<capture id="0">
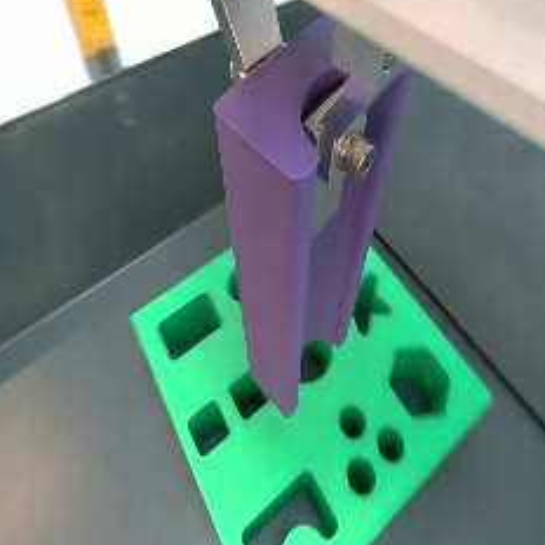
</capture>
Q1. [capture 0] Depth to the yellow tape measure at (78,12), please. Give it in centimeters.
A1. 35.4

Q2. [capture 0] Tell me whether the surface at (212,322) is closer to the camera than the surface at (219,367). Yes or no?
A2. no

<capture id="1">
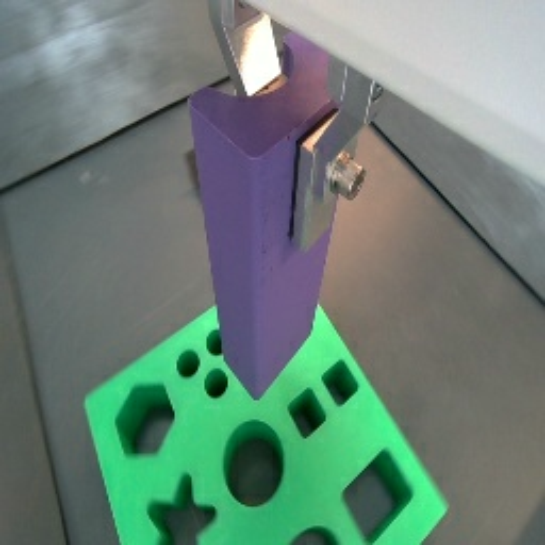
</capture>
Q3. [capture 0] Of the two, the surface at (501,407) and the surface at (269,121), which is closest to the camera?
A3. surface at (269,121)

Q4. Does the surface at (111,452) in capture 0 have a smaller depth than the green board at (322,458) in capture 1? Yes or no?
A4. no

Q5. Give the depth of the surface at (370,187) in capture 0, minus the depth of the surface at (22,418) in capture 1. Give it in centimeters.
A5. -17.0

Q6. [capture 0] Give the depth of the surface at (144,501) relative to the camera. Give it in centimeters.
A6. 31.5

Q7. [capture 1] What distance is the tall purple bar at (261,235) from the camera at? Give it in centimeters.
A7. 13.0

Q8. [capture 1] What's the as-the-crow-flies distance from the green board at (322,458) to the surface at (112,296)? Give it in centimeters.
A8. 28.5

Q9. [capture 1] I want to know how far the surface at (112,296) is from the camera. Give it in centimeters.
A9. 40.8

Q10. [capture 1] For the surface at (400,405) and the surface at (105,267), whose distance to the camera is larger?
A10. surface at (105,267)

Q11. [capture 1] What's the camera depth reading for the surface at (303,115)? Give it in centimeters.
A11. 11.8

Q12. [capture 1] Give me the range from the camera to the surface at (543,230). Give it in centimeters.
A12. 40.0

